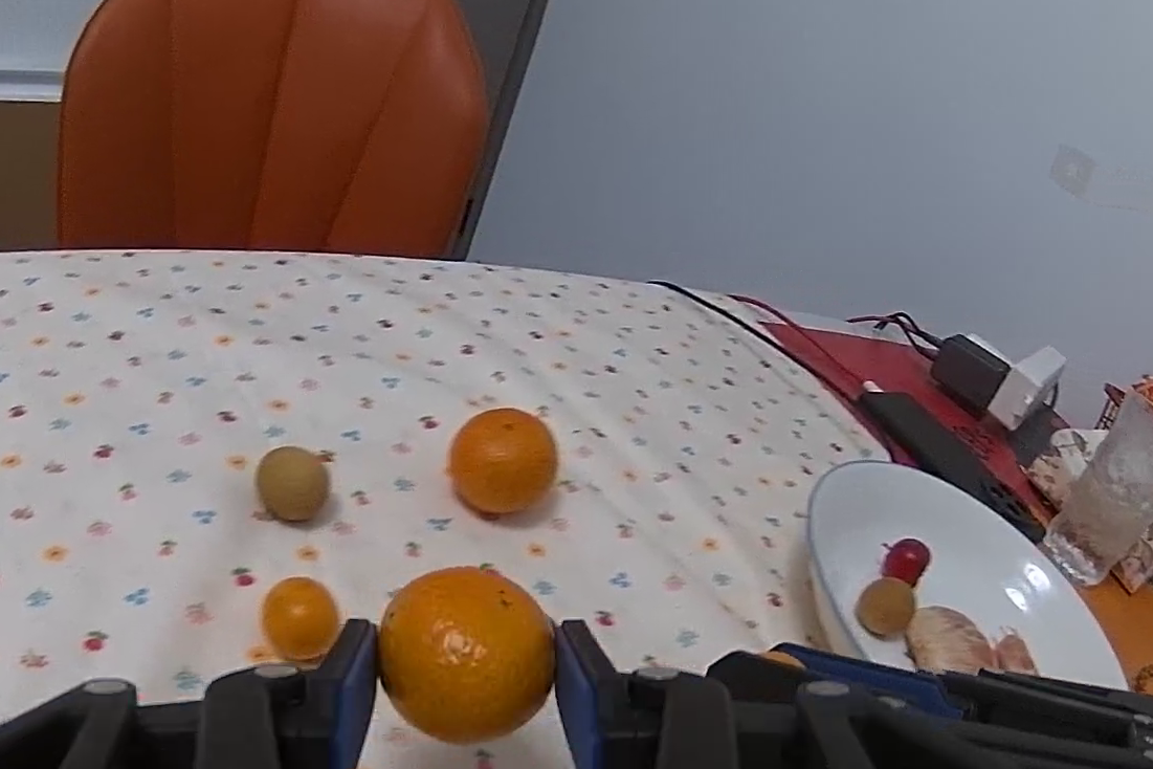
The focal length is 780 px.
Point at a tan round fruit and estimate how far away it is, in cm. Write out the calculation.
Location: (290, 479)
Endpoints: (292, 446), (292, 522)
Apparent span = 522 - 446 = 76 px
Actual span: about 2.7 cm
Depth = focal length * actual span / apparent span = 780 * 2.7 / 76 = 27.7 cm
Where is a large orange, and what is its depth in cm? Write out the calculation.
Location: (465, 640)
Endpoints: (466, 567), (466, 743)
Apparent span = 743 - 567 = 176 px
Actual span: about 3.4 cm
Depth = focal length * actual span / apparent span = 780 * 3.4 / 176 = 15.1 cm
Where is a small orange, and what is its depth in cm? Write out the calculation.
Location: (506, 451)
Endpoints: (448, 460), (557, 460)
Apparent span = 557 - 448 = 109 px
Actual span: about 4.3 cm
Depth = focal length * actual span / apparent span = 780 * 4.3 / 109 = 30.8 cm
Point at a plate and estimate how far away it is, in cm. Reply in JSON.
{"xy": [989, 574], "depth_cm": 35.3}
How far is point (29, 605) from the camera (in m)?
0.22
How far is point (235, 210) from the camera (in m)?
0.89
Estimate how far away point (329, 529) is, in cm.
28.3
